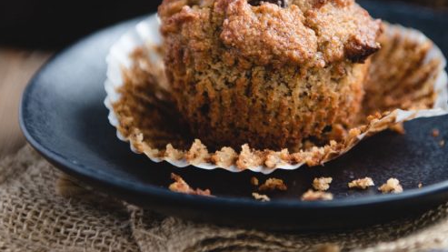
Can you tell how far the muffin at (x=266, y=53) is from the camera?
Answer:
approx. 43 cm
Estimate depth: the unwrapped muffin wrapper.
Answer:
approx. 48 cm
Please tell me the depth of the white paper liner at (x=257, y=157) as seen from the camera.
Answer:
approx. 42 cm
How far back from the lens is the point at (x=154, y=74)?
Answer:
approx. 48 cm
Guess how far the golden brown muffin crust at (x=272, y=13) is from the lens.
Answer:
approx. 44 cm
